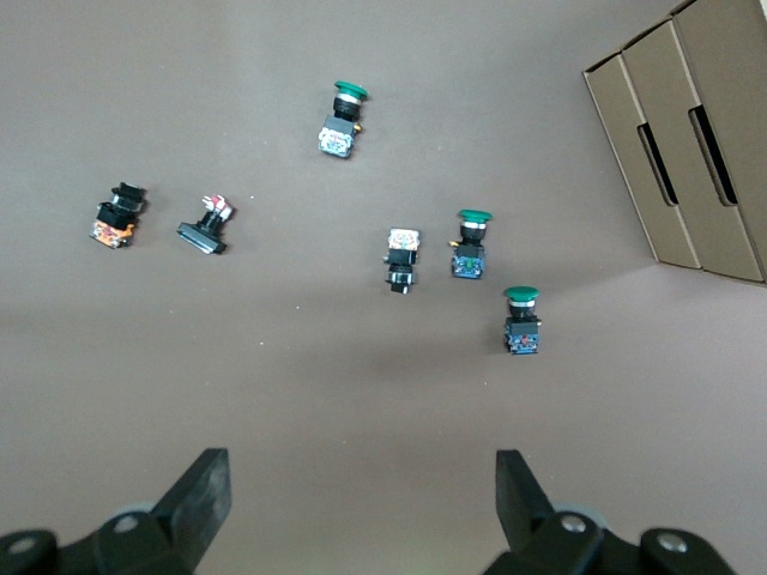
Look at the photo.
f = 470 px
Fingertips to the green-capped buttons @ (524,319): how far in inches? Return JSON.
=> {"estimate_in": 16.9}
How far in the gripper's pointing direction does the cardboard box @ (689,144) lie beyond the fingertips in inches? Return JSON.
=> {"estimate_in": 10.0}
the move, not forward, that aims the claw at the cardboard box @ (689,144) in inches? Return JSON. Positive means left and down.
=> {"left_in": -10.9, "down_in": -6.2}
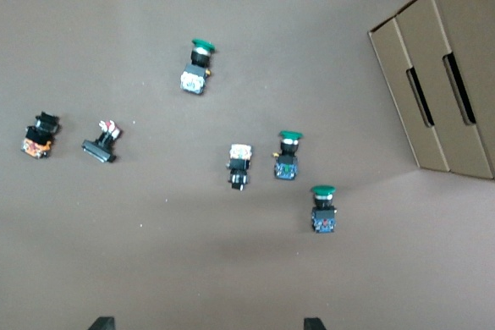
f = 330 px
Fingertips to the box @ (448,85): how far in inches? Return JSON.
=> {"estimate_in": 16.4}
